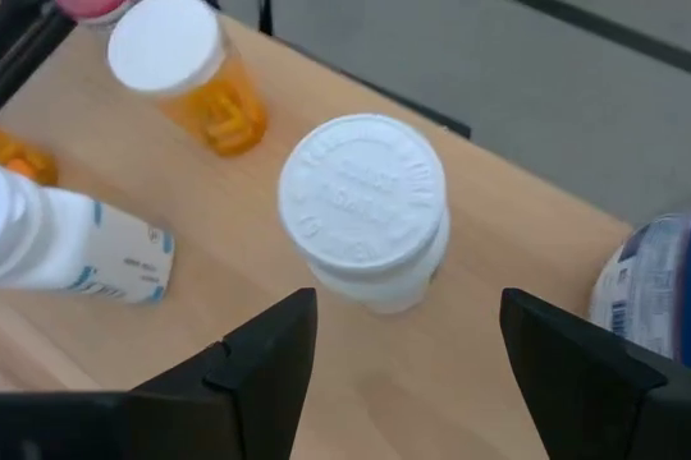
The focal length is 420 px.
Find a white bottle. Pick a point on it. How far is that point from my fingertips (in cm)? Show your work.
Where the fingertips would meet: pixel (414, 302), depth ~ 10.9 cm
White bottle: pixel (54, 242), depth ~ 13.8 cm
Ahead = object depth - fingertip depth = 13.8 - 10.9 = 2.9 cm
Right of the fingertips ~ -11.8 cm
Down from the fingertips ~ -1.5 cm
Distance = sqrt(ahead**2 + right**2 + down**2) = sqrt(2.9**2 + (-11.8)**2 + (-1.5)**2) = 12.2 cm
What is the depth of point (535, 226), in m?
0.19
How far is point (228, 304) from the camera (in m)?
0.20
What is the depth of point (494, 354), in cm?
18.0
